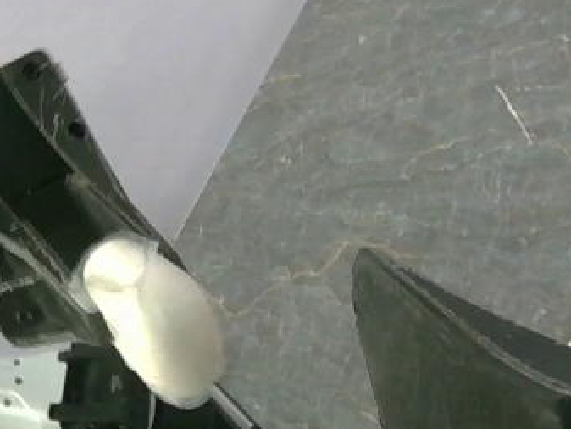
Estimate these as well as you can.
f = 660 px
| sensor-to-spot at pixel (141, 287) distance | 6.9 in |
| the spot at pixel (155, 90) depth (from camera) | 32.7 in |
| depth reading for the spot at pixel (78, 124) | 9.9 in |
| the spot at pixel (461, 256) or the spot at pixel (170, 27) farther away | The spot at pixel (170, 27) |
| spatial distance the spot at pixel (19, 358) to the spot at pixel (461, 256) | 13.7 in |
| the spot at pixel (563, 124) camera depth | 19.2 in |
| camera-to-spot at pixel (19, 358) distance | 20.3 in |
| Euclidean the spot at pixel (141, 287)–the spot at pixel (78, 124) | 4.1 in |
